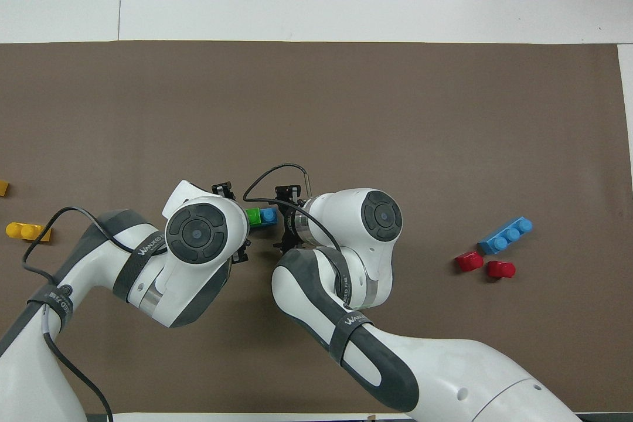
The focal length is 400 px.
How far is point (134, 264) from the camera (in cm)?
48.1
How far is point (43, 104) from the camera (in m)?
0.886
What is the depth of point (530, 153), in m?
0.876
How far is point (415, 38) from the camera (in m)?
0.898
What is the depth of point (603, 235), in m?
0.846
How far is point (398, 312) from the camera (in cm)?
83.7
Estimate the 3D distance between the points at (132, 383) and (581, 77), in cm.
116.3
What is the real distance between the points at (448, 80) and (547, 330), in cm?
57.1
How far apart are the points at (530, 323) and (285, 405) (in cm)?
53.3
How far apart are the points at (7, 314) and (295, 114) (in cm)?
73.6
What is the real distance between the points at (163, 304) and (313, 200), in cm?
27.5
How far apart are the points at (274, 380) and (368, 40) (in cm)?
75.9
